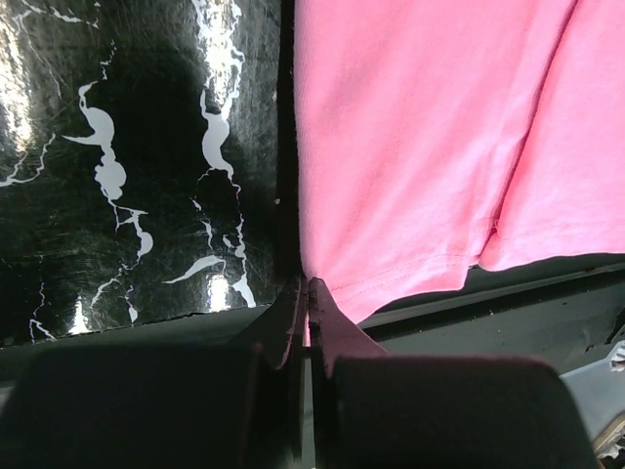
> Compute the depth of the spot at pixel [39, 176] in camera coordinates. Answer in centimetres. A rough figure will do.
11 cm
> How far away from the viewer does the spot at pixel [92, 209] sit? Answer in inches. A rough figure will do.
5 in
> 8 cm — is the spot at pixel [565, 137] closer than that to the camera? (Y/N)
N
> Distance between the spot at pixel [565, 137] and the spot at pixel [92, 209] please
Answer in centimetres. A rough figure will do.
21 cm
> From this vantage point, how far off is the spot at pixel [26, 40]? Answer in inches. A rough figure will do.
4 in
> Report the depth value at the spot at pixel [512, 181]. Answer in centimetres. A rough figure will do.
19 cm
